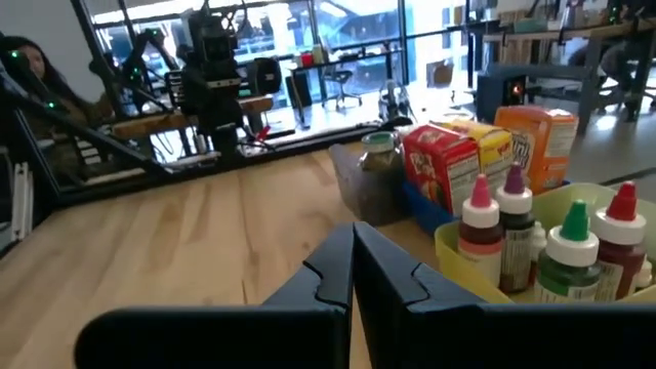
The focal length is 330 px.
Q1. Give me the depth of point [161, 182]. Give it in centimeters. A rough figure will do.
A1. Roughly 71 cm

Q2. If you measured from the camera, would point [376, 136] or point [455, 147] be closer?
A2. Point [455, 147]

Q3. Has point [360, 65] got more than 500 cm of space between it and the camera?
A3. No

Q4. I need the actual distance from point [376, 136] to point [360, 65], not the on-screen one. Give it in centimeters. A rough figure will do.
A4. Roughly 316 cm

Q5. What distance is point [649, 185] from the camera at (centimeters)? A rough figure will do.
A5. Roughly 210 cm

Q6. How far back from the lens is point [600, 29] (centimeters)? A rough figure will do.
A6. Roughly 254 cm

